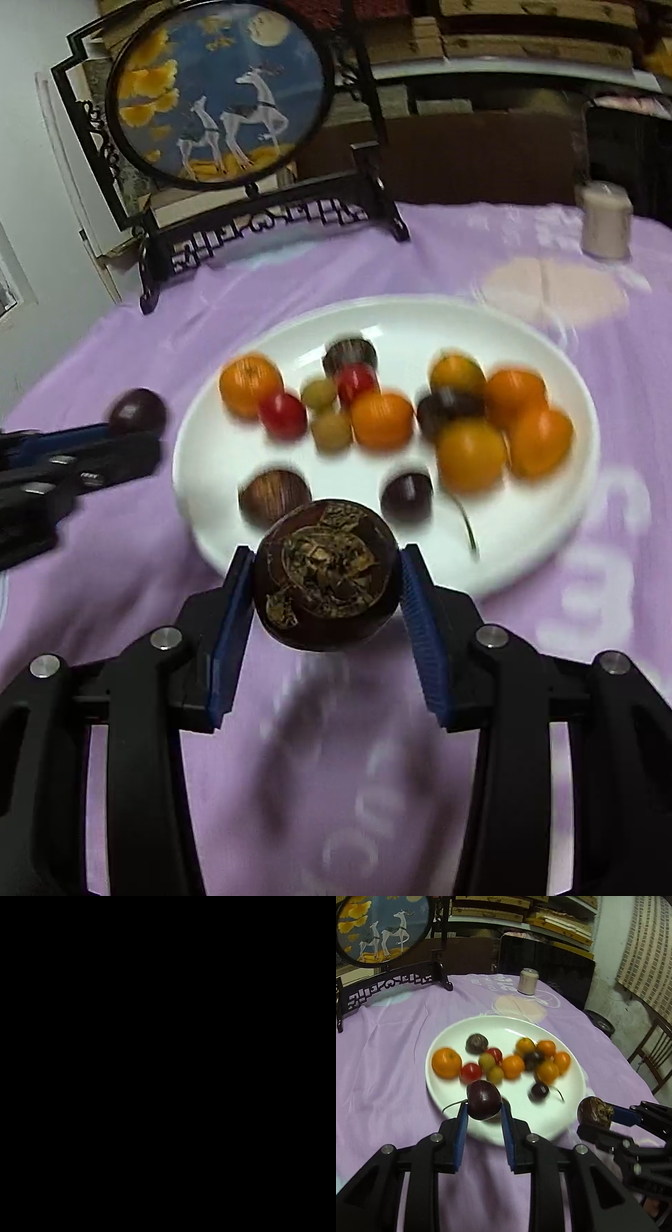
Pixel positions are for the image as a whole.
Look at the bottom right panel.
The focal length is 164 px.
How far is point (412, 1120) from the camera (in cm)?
19.5
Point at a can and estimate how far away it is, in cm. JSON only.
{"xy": [527, 981], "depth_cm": 49.2}
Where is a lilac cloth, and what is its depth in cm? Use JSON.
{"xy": [364, 1069], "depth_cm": 23.5}
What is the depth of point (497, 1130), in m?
0.192
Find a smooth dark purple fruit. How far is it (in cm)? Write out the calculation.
Pixel: (483, 1099)
Endpoints: (483, 1080), (485, 1120)
Size in pixels = √((485 − 483)² + (1120 − 1080)²) = 40 px
Actual size ≈ 2.9 cm
Distance = focal length × actual size ÷ size in pixels = 164 × 2.9 ÷ 40 = 11.9 cm
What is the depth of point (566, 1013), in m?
0.451
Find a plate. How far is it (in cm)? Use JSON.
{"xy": [510, 1026], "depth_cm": 33.1}
